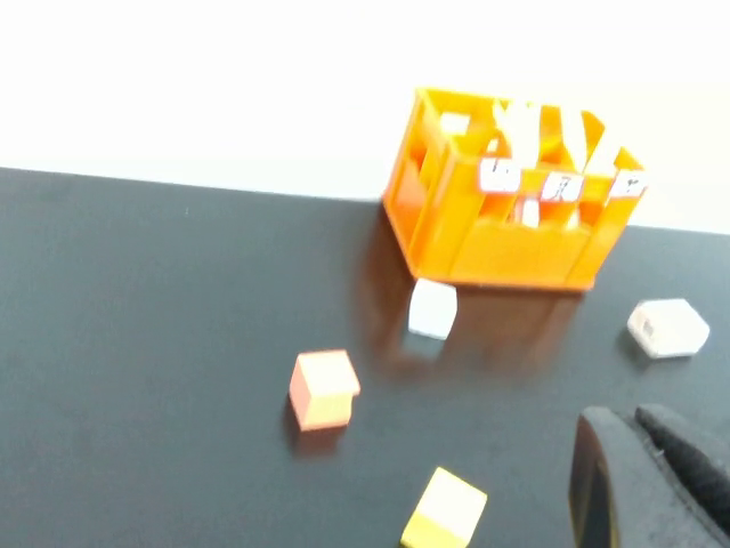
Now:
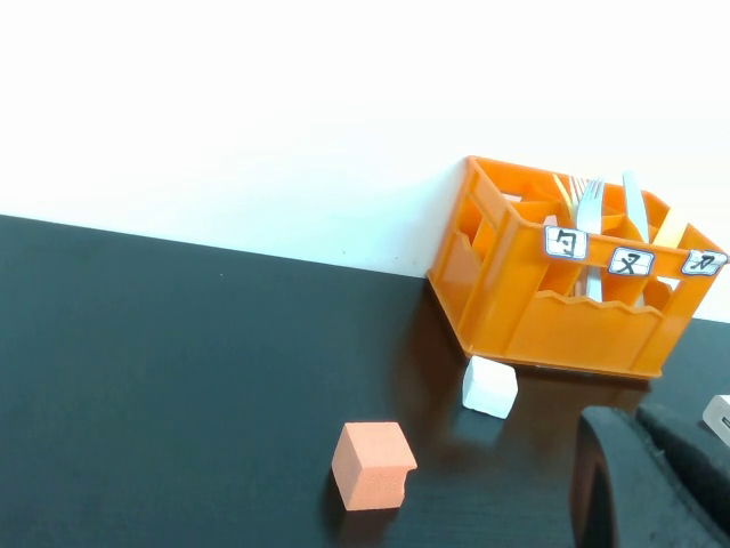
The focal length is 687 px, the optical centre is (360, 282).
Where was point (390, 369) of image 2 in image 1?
[344, 296]
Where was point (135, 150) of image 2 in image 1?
[91, 96]
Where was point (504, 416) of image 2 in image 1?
[446, 334]
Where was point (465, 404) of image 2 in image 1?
[410, 327]
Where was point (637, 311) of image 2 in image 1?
[567, 233]
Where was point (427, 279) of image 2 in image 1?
[382, 202]
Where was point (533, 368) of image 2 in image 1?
[476, 286]
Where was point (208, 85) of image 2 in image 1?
[155, 30]
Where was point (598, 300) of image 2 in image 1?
[532, 224]
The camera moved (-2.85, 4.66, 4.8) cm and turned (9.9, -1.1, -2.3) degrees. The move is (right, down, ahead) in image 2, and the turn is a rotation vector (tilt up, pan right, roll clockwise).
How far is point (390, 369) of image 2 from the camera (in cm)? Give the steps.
Match in image 1: (344, 296)
Lens distortion: small
With the camera's turn undone = (344, 296) rotated by (-9.9, 1.1, 2.3) degrees = (354, 416)
Disparity in y = 416 - 369 = 47 px
Pixels from centre = 416 - 282 = 134 px
Depth = (focal length * move down - pixels from centre * move ahead) / disparity = (687 * 4.66 - 134 * 4.8) / 47 = (3201.42 - 643.2) / 47 = 2558.22 / 47 = 54.4 cm
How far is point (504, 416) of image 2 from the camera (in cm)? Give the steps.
Match in image 1: (446, 334)
Lens distortion: small
With the camera's turn undone = (446, 334) rotated by (-9.9, 1.1, 2.3) degrees = (458, 460)
Disparity in x = 458 - 504 = -46 px
Pixels from centre = 458 - 360 = 98 px
Depth = (focal length * move right - pixels from centre * move ahead) / disparity = (687 * (-2.85) - 98 * 4.8) / (-46) = (-1957.95 - 470.4) / (-46) = -2428.35 / (-46) = 52.8 cm
